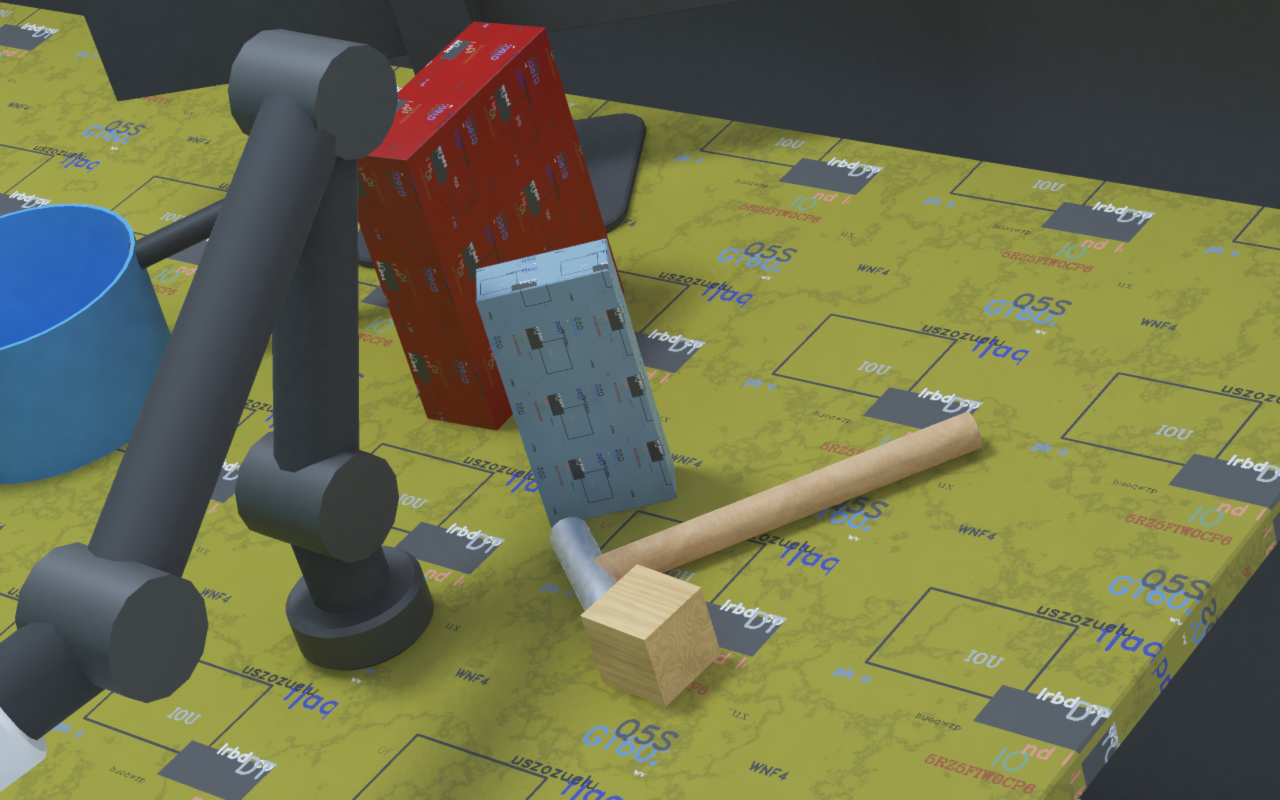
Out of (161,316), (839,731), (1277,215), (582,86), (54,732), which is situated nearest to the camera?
(839,731)

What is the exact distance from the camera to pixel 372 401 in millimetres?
2260

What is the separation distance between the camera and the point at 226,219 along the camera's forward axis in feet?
5.972

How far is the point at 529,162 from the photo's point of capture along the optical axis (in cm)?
217.6

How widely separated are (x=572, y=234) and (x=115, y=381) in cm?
35.1

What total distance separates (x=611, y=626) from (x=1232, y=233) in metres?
0.566

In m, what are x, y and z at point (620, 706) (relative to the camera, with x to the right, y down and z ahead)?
(-0.012, 0.187, 1.911)

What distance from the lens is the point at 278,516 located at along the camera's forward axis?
6.416 feet

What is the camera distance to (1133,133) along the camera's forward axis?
232.7 cm

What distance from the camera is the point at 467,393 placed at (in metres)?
2.180

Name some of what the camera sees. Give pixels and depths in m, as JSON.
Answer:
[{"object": "box", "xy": [576, 382], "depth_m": 2.016}, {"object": "hammer", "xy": [758, 509], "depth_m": 2.001}]

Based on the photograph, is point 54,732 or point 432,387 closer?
point 54,732

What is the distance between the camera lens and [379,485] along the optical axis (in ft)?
6.448

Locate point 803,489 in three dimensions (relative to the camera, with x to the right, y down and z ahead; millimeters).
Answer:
(105, 57, 2005)

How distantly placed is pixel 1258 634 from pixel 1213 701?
0.108m

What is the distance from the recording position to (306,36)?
190.2 centimetres

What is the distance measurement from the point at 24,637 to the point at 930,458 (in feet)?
2.056

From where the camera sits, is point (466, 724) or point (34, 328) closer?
point (466, 724)
